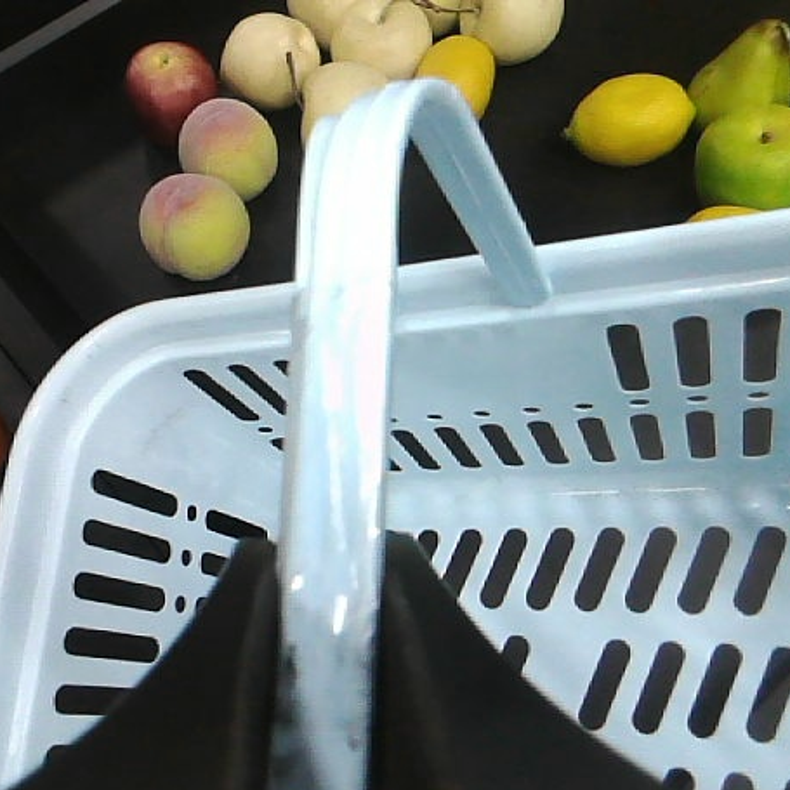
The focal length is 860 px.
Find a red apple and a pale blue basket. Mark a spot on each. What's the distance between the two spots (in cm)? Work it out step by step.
Red apple: at (171, 82), depth ≈ 67.4 cm
Pale blue basket: at (47, 434), depth ≈ 26.2 cm
Gap in the image plane ≈ 25.2 cm
Depth gap = 67.4 - 26.2 = 41.2 cm
Distance = sqrt(gap in the image plane^2 + depth gap^2) = sqrt(25.2^2 + 41.2^2) = 48.3 cm
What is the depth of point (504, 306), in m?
0.227
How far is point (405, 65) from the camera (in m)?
0.666
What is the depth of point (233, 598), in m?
0.097
